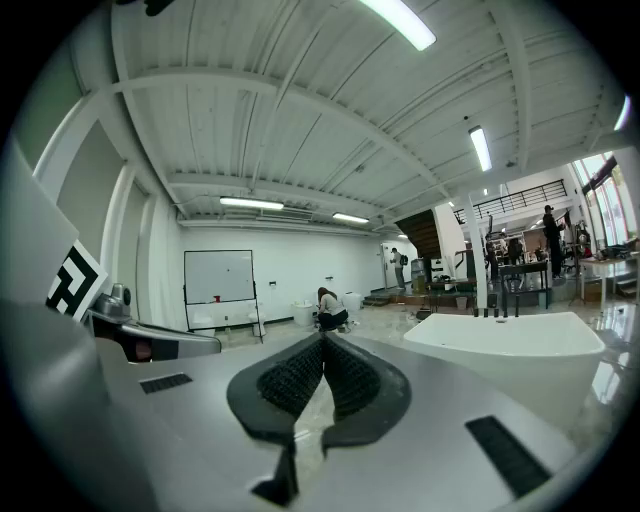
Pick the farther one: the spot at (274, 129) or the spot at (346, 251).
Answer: the spot at (346, 251)
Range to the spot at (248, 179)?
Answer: roughly 2.32 meters
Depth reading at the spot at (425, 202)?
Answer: roughly 3.74 meters
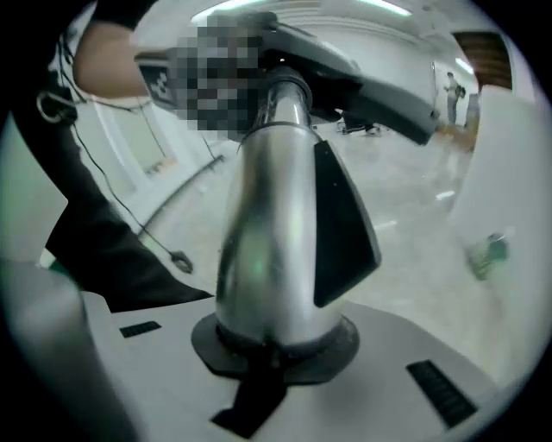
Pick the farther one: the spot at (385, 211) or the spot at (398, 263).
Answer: the spot at (385, 211)
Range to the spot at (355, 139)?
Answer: roughly 1.43 meters
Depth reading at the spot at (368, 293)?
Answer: roughly 0.30 meters
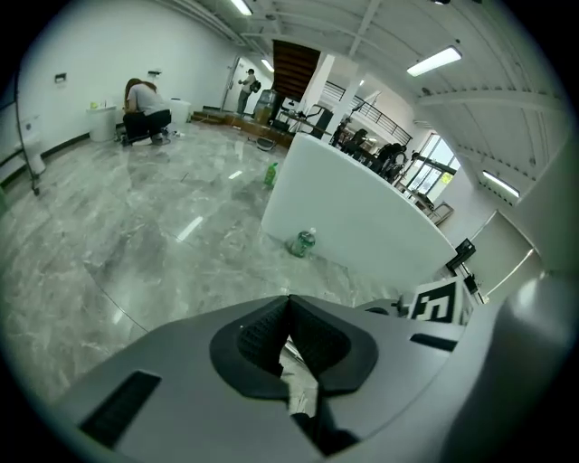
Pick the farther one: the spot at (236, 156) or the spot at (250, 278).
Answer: the spot at (236, 156)
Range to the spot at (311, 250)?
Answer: roughly 0.85 meters
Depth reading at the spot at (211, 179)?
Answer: roughly 1.01 meters
